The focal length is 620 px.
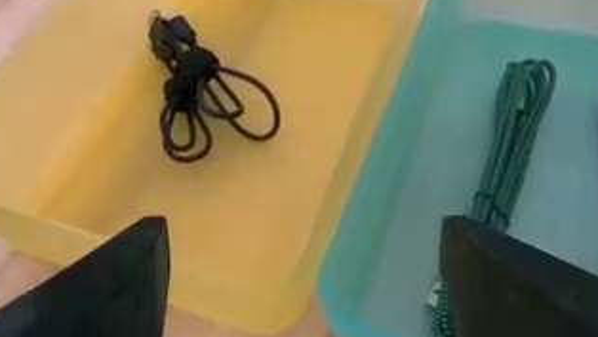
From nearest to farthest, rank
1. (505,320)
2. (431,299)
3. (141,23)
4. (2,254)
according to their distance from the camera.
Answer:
(505,320)
(431,299)
(2,254)
(141,23)

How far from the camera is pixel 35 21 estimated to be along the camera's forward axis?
1.429 feet

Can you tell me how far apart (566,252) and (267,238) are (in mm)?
138

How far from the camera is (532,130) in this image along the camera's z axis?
1.063ft

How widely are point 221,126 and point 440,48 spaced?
13.7cm

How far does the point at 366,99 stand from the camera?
1.169ft

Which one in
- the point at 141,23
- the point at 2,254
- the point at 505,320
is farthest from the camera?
the point at 141,23

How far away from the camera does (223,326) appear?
282mm

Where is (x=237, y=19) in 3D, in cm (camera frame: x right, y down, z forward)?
(-4.2, -10.1, 41.1)

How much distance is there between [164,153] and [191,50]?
2.39 inches

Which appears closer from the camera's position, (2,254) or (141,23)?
(2,254)

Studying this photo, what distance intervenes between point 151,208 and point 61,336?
0.268 m

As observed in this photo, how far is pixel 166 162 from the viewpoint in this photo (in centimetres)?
34.3

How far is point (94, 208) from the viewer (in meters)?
0.328

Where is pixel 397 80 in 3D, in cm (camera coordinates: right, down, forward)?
(4.4, -4.0, 28.5)

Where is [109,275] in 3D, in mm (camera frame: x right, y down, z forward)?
(-25, 14, 79)

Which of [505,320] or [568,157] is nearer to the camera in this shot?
[505,320]

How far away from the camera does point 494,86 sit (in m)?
0.354

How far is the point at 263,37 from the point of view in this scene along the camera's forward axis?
1.306 feet

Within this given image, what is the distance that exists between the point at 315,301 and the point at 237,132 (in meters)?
0.112

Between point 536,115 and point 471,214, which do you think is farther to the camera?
point 536,115

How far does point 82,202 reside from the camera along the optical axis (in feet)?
1.087
